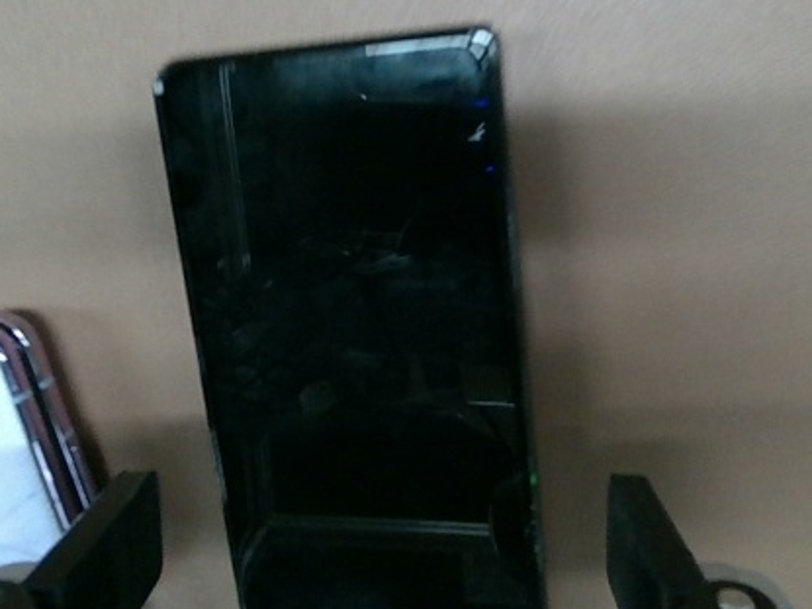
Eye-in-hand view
Q1. up/down in my cam frame to face the long black slab phone
Return JSON.
A1. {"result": "up"}

Q2. How far sideways must you move the gripper to be aligned with the long black slab phone? [cm] Return JSON. Count left as positive.
A2. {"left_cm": 0.5}

